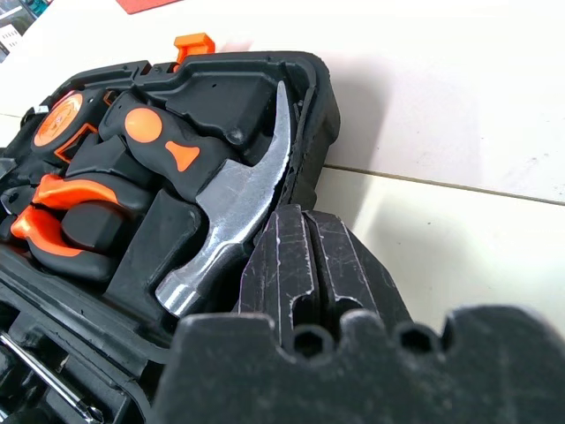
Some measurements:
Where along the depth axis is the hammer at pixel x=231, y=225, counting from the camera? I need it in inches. approx. 5.5 inches
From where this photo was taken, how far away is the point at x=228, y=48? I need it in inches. approx. 10.4 inches
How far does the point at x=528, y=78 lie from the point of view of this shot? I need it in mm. approx. 148 millimeters
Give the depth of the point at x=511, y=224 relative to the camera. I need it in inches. approx. 4.9 inches
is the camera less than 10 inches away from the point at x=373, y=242 yes
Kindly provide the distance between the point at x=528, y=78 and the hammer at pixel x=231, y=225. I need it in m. approx. 0.141 meters
